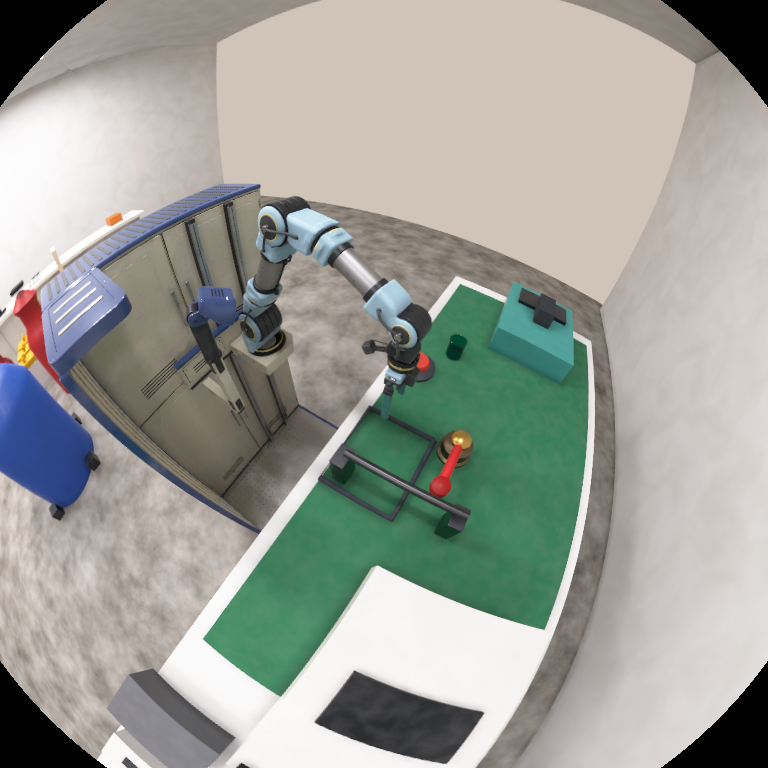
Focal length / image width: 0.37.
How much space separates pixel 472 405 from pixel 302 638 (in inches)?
35.14

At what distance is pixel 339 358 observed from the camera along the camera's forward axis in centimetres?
223.0

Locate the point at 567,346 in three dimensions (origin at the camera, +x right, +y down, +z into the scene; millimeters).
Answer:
(794, -162, 1053)

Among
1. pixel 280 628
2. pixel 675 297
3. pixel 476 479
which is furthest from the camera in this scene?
pixel 675 297

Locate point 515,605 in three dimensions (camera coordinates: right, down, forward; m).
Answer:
(0.360, 0.606, 0.556)

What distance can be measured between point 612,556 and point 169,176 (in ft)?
28.638

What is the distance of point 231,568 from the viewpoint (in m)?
1.201

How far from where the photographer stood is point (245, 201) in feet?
2.333

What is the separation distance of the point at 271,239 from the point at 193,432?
849mm

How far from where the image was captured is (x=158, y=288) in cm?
59.4

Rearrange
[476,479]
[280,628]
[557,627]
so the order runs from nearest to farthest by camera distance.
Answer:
[280,628], [476,479], [557,627]

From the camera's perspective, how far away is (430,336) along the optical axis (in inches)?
46.13

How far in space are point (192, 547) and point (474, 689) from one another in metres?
1.642

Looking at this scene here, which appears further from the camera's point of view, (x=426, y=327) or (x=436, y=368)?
(x=436, y=368)

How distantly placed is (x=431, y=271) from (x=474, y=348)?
8.004 feet

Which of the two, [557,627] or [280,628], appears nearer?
[280,628]

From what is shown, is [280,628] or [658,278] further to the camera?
[658,278]

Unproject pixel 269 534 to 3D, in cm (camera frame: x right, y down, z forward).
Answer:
(-30.9, 40.7, 65.5)

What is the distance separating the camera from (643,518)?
1.161 metres

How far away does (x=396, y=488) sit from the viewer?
0.765 m

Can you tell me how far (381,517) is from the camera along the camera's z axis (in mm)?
709

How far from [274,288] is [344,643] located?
32.85 inches

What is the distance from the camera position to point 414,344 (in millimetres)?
520
